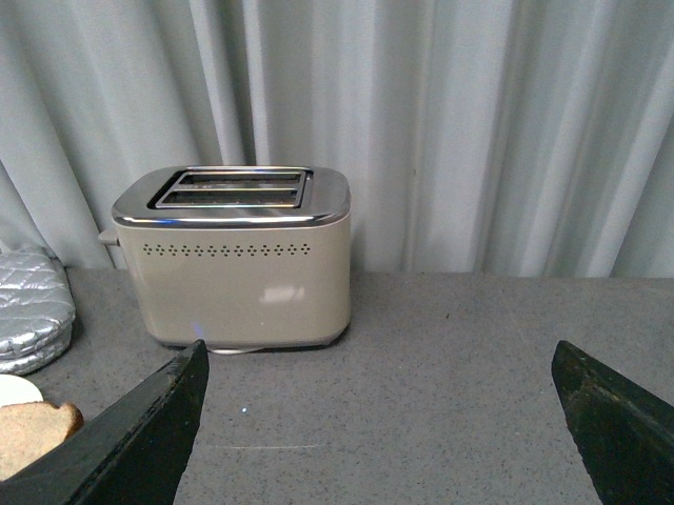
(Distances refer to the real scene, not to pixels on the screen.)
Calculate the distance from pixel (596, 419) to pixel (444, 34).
Around 54.9cm.
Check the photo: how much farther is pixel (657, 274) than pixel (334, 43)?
Around 12.6cm.
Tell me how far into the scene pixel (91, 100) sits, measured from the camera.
Around 57.2cm.
